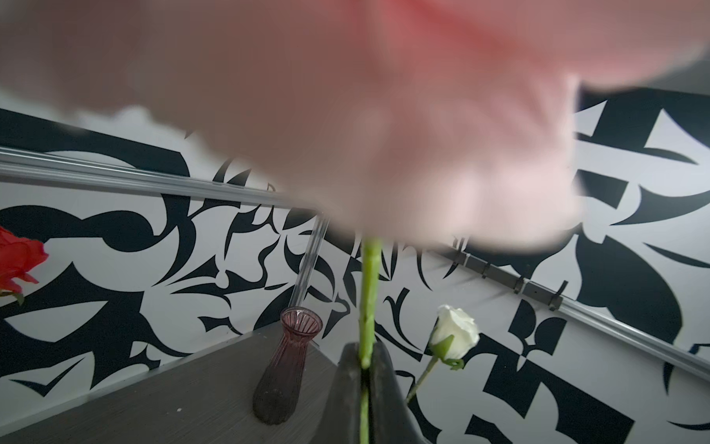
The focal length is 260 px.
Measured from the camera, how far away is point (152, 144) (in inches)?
19.06

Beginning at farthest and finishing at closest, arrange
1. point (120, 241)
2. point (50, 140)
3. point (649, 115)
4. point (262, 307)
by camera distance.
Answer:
point (262, 307)
point (649, 115)
point (120, 241)
point (50, 140)

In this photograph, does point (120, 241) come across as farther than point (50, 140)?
Yes

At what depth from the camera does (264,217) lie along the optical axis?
766mm

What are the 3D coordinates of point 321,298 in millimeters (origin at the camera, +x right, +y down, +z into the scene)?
(-117, 254, 964)

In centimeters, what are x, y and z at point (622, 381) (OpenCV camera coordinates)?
(57.2, 31.8, 55.9)

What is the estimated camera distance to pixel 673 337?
0.52 meters

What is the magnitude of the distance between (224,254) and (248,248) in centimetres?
7.0

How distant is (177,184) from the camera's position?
523mm

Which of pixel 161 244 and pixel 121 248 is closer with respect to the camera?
pixel 121 248

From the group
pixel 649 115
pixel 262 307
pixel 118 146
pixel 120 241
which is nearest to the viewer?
pixel 118 146

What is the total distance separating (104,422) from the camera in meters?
0.50

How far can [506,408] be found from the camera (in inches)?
26.12

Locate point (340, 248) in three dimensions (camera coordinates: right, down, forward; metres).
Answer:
(-0.048, 0.084, 0.932)

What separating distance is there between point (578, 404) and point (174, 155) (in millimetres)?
997

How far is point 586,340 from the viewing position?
1.936 ft

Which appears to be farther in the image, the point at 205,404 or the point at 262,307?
the point at 262,307

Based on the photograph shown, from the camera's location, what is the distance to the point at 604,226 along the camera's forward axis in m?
0.58

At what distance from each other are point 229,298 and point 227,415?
27.1cm

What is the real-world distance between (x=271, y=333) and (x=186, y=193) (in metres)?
0.52

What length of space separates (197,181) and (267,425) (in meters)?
0.51

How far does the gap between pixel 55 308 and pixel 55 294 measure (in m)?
0.02

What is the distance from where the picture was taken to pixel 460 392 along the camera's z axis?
0.72 meters
